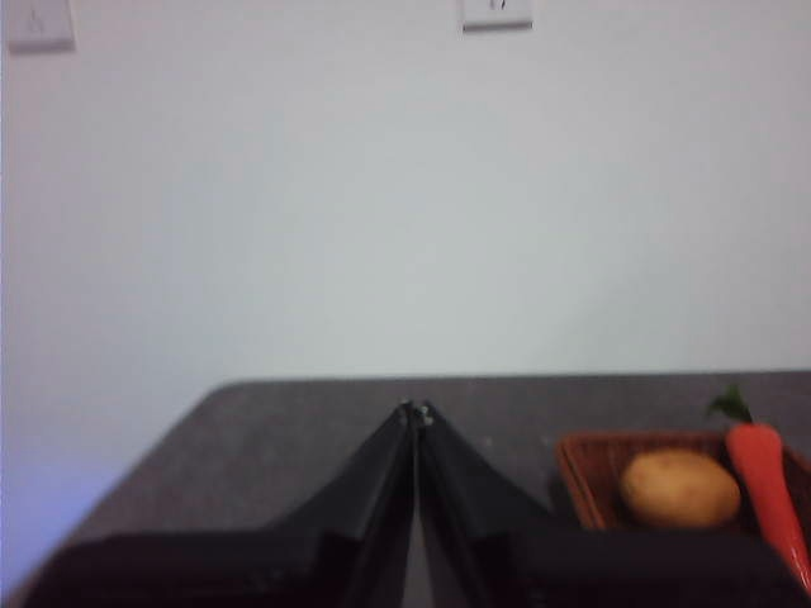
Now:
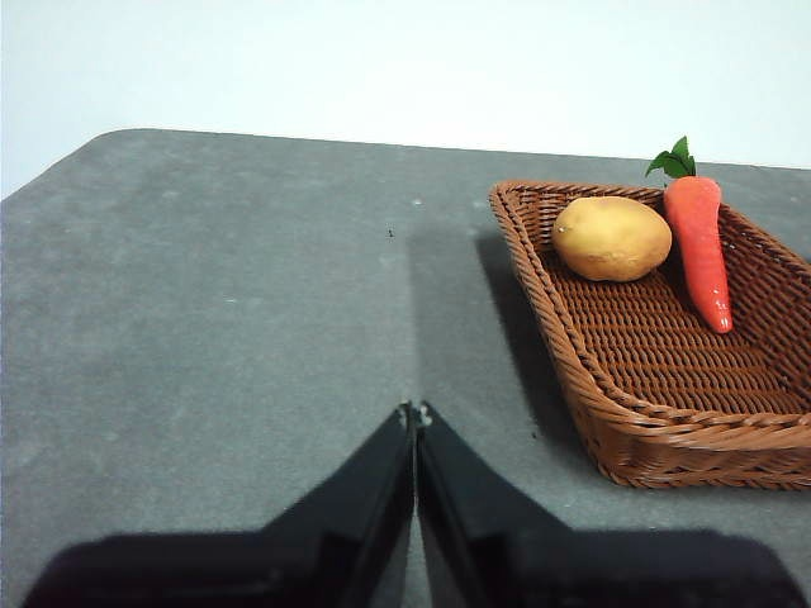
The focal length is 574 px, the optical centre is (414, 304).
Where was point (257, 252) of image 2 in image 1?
hidden
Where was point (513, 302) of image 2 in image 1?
hidden
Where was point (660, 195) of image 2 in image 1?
[722, 440]
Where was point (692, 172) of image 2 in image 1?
[750, 420]
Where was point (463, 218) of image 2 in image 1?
[532, 459]
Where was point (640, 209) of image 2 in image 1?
[702, 465]
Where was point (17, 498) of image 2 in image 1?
out of view
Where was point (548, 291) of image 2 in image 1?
hidden
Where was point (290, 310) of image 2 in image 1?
hidden
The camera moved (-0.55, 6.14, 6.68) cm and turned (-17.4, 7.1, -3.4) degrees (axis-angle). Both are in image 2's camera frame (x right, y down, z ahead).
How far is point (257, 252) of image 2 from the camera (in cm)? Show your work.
In image 1: hidden, so can't triangulate
Depth ≈ 46.0 cm
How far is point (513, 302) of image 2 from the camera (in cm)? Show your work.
In image 1: hidden, so can't triangulate
Depth ≈ 42.6 cm
